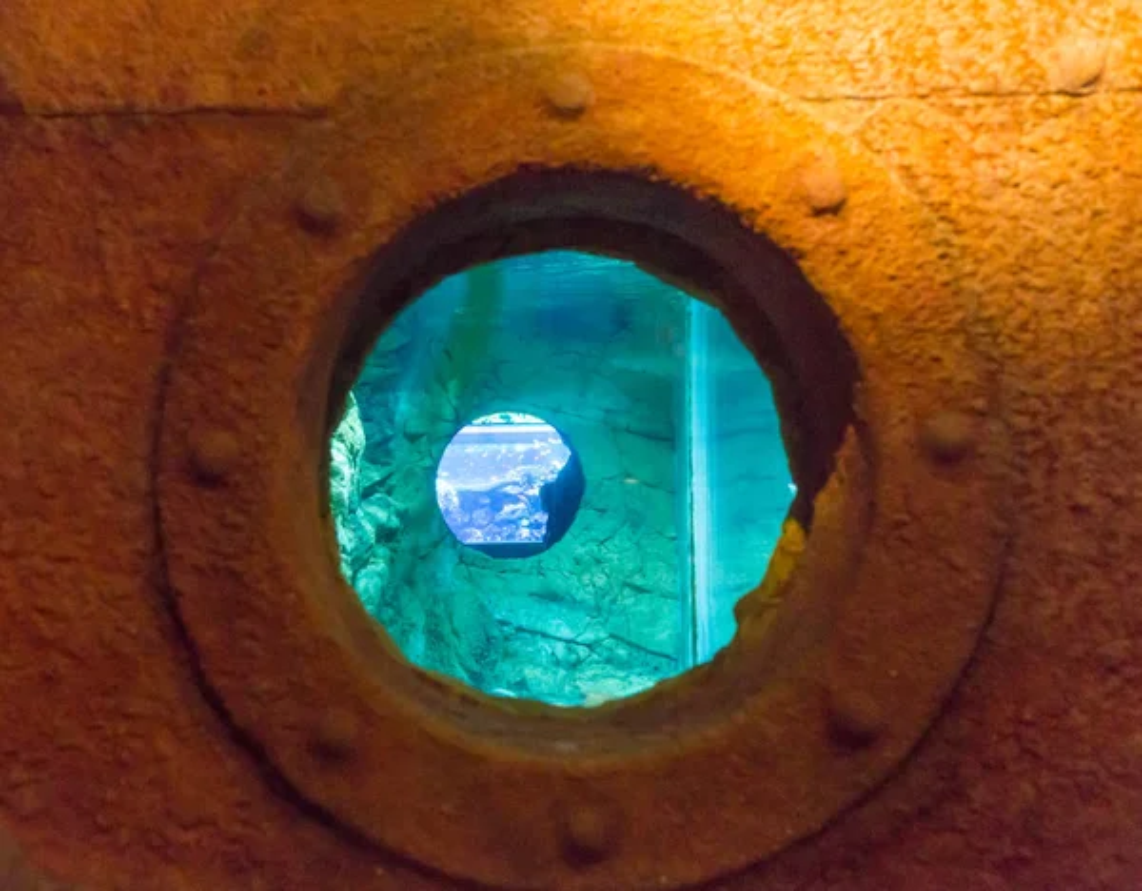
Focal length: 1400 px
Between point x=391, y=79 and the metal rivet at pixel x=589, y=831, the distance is 420 millimeters.
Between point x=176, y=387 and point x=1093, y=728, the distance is 528 millimeters.
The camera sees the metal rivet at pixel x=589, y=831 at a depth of 746 millimeters.
